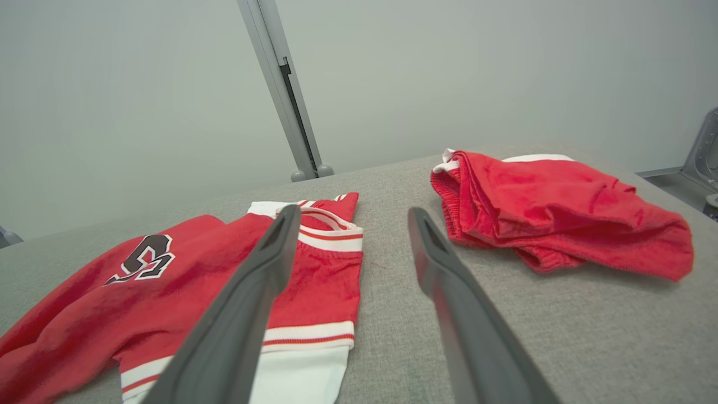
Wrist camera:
am i right that the point at x=67, y=31 is further from camera than the point at x=576, y=246
Return a boolean. -> true
Going by depth from the camera, is the point at x=469, y=318 the nearer one relative to the point at x=395, y=147? Return a boolean. -> true
Answer this for the image: the point at x=92, y=203 closer to the camera than the point at x=399, y=271? Return a boolean. -> false
